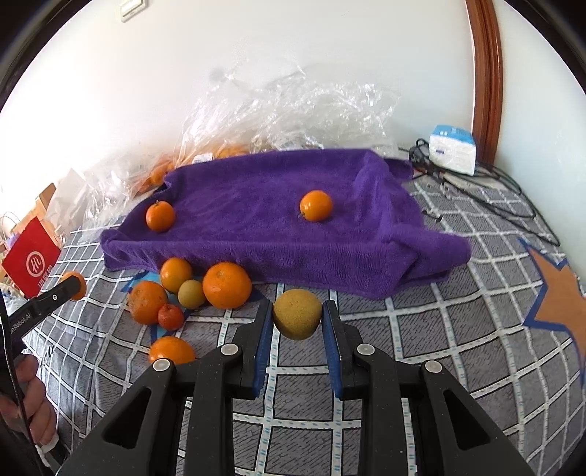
nearer to lens (the spot at (419, 78) / the purple towel at (278, 223)): The purple towel at (278, 223).
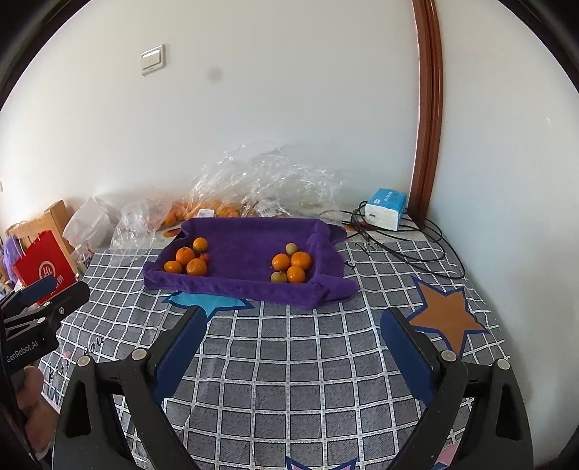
nearer to lens (the white-blue box at (385, 209) / the purple cloth tray at (239, 287)): The purple cloth tray.
